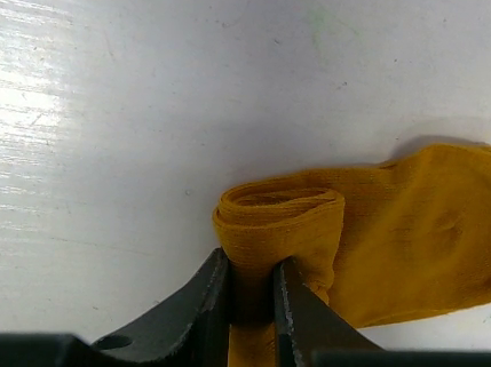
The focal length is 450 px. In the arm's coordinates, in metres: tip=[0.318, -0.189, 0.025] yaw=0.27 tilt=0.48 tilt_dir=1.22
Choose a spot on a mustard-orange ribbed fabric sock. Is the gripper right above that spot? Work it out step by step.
Mustard-orange ribbed fabric sock: pixel (446, 228)
Going straight down, the gripper lands at: (255, 260)
Error right in the picture ≈ 0.084 m
Error up in the picture ≈ -0.009 m (measured in the arm's xy plane; from this camera angle, the point appears above the landing spot)
Picture right, in the arm's axes = (cos(yaw), sin(yaw)) = (cos(0.27), sin(0.27)) = (0.964, 0.267)
Picture up, in the arm's axes = (-sin(yaw), cos(yaw)) = (-0.267, 0.964)
Move = error right × picture right + error up × picture up = 0.084 × (0.964, 0.267) + (-0.009) × (-0.267, 0.964) = (0.083, 0.014) m
New position = tip + move = (0.318, -0.189) + (0.083, 0.014) = (0.401, -0.175) m
Length of the move = √(0.083² + 0.014²) = 0.084 m
Lined up (within 0.02 m)? 0.084 ≥ 0.02, so no
